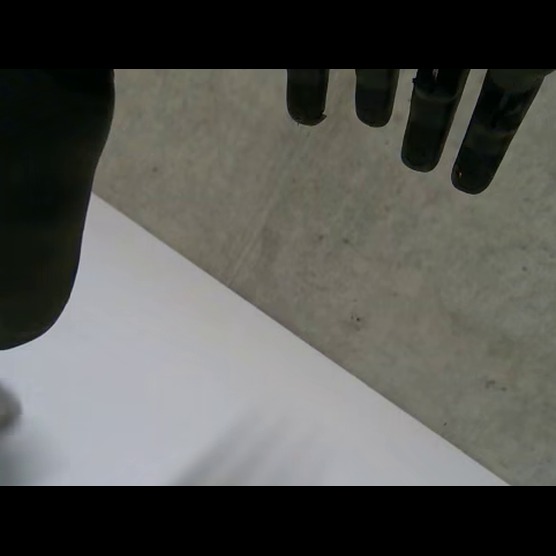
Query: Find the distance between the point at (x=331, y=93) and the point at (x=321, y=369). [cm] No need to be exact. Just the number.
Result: 40
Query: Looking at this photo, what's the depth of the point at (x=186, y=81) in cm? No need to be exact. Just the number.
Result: 73
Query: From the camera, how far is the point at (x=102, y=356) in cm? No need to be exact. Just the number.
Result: 48
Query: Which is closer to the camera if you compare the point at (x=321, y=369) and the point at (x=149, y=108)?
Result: point at (x=321, y=369)
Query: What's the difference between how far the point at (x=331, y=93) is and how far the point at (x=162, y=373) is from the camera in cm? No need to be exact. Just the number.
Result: 15
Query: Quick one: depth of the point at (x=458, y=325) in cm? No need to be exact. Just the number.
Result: 62
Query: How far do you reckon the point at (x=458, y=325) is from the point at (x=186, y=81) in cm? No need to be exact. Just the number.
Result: 56
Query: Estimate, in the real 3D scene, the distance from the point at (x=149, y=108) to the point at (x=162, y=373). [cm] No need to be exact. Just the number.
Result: 48
